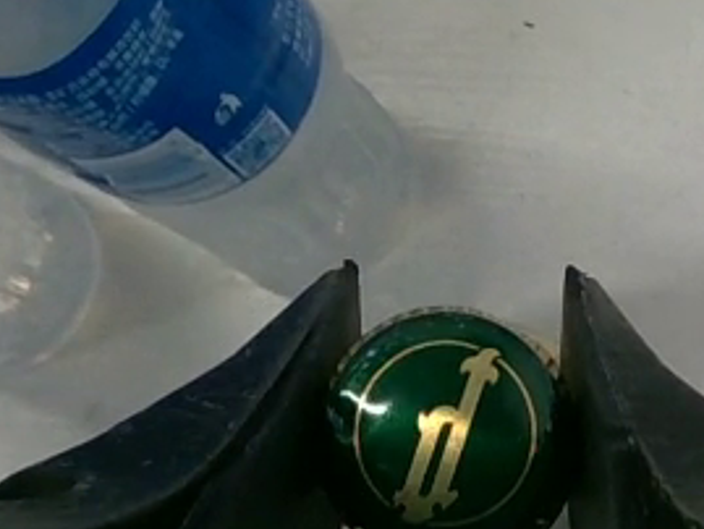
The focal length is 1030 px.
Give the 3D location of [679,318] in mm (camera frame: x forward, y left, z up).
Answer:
(286, -93, -15)

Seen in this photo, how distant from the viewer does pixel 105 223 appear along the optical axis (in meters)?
0.338

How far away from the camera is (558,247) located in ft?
0.981

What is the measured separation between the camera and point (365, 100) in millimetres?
278

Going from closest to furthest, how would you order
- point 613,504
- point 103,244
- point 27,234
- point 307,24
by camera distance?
point 613,504
point 307,24
point 27,234
point 103,244

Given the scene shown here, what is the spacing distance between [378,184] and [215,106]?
97 millimetres

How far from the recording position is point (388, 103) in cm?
32.2

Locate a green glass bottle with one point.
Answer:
(443, 422)

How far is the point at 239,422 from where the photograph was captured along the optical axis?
9.0cm

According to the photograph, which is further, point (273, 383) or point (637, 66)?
point (637, 66)

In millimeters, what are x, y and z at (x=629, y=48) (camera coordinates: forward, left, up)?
(306, -85, 66)

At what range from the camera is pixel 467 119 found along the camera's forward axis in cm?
31.5

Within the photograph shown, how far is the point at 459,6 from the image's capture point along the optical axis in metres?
0.323

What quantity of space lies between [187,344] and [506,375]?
0.229 metres

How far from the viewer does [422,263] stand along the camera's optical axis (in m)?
0.309

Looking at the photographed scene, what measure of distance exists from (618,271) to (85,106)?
172mm

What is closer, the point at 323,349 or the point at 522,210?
the point at 323,349

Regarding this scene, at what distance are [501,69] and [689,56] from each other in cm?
5.8
